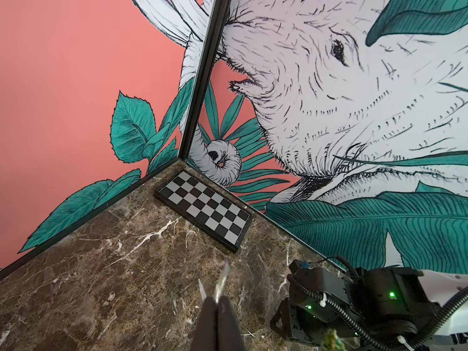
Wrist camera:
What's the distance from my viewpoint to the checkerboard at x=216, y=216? 63.3 cm.
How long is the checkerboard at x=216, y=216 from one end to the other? 27.2 cm.
